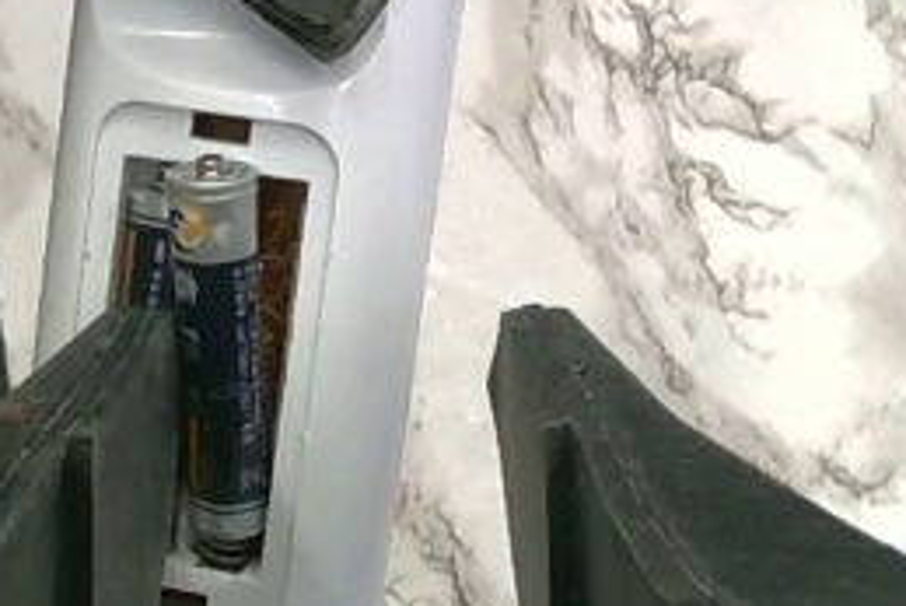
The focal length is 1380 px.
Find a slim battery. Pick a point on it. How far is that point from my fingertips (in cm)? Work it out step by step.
Where the fingertips would meet: pixel (337, 340), depth ≈ 14.9 cm
Slim battery: pixel (211, 194), depth ≈ 14.4 cm
Forward = object depth − fingertip depth = 14.4 − 14.9 = -0.5 cm
Right of the fingertips ≈ -1.3 cm
Down from the fingertips ≈ -1.6 cm
Straight-line distance = √(forward² + right² + down²) = √((-0.5)² + (-1.3)² + (-1.6)²) = 2.1 cm
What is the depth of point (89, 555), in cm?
10.4
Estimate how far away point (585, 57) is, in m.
0.411
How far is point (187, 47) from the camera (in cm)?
14.8
